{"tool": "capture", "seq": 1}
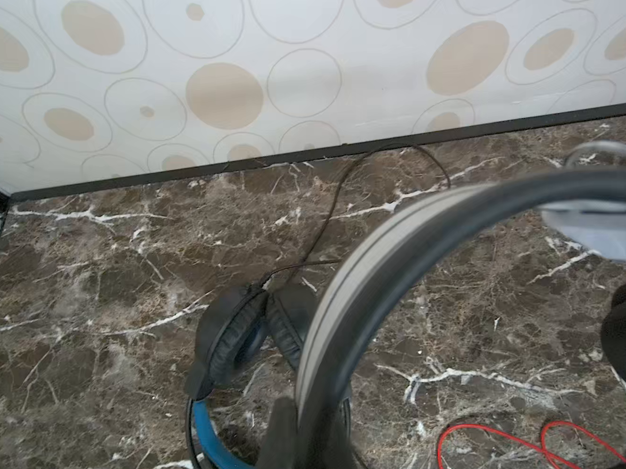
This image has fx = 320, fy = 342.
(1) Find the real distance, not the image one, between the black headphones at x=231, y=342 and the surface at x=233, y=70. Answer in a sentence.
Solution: The real-world distance between the black headphones at x=231, y=342 and the surface at x=233, y=70 is approximately 12.2 in.
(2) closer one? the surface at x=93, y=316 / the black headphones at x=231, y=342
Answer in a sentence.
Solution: Measured from the camera, the closer of the surface at x=93, y=316 and the black headphones at x=231, y=342 is the black headphones at x=231, y=342.
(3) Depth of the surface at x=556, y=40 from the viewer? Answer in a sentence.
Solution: Relative to the camera, the surface at x=556, y=40 sits at a depth of 17.0 in.
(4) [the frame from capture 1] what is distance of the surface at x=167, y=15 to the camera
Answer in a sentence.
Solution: From where the picture was taken, the surface at x=167, y=15 is about 13.3 in away.
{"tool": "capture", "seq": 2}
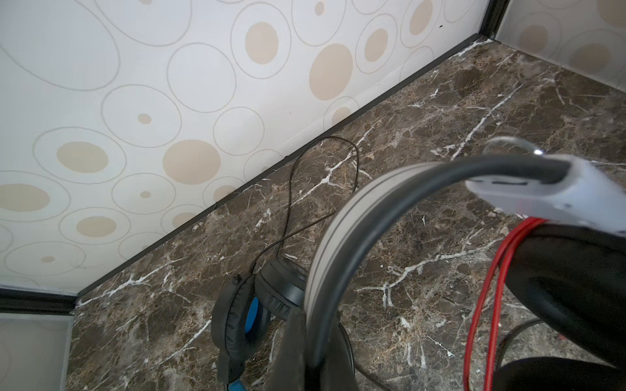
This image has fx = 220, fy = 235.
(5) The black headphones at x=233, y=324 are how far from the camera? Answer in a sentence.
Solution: The black headphones at x=233, y=324 sit 11.0 in from the camera.
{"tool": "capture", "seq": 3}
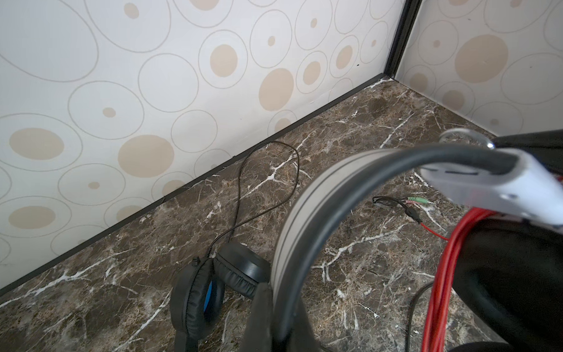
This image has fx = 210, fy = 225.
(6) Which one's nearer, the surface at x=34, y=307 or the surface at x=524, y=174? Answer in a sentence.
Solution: Comparing the surface at x=34, y=307 and the surface at x=524, y=174, the smaller distance from the camera belongs to the surface at x=524, y=174.
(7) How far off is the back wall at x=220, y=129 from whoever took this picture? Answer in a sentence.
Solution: The back wall at x=220, y=129 lies at roughly 20.0 in from the camera.
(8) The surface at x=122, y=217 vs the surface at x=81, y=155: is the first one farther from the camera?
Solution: yep
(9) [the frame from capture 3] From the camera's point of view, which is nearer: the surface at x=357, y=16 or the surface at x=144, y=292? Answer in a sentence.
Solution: Of the surface at x=357, y=16 and the surface at x=144, y=292, the lower depth value goes to the surface at x=144, y=292.
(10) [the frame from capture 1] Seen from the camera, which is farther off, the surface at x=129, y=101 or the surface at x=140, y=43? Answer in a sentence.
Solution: Of the two, the surface at x=129, y=101 and the surface at x=140, y=43, the farther is the surface at x=129, y=101.
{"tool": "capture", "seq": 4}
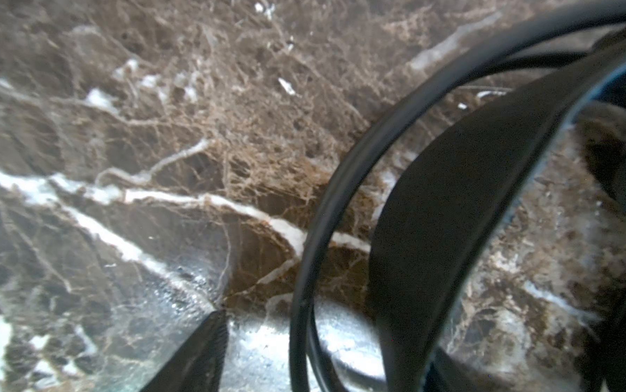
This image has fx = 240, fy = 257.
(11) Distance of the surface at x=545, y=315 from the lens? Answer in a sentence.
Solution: Relative to the camera, the surface at x=545, y=315 sits at a depth of 4.6 in.
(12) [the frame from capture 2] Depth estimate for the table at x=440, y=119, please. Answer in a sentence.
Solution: Judging by eye, the table at x=440, y=119 is 17.6 in from the camera.
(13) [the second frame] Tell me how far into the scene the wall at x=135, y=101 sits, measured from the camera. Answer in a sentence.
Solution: The wall at x=135, y=101 has a depth from the camera of 13.1 in.
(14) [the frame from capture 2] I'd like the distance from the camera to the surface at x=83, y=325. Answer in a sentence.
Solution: The surface at x=83, y=325 lies at roughly 17.9 in from the camera.
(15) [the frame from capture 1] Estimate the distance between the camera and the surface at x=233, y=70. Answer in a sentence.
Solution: Looking through the camera, the surface at x=233, y=70 is about 15.9 in away.
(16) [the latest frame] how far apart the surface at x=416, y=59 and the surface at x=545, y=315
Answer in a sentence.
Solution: The distance separating the surface at x=416, y=59 and the surface at x=545, y=315 is roughly 5.0 in.
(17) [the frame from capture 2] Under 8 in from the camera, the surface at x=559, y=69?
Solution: nope
